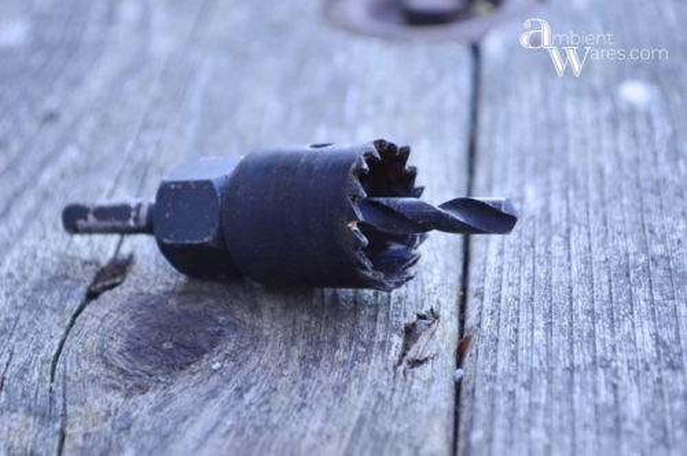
Longest visible extent of the drill bit tip at (438, 216)? A rough figure will do. My estimate is 0.03 meters.
What depth does the camera see the drill bit tip at (438, 216) at? A rough figure will do. Maybe 0.28 meters.
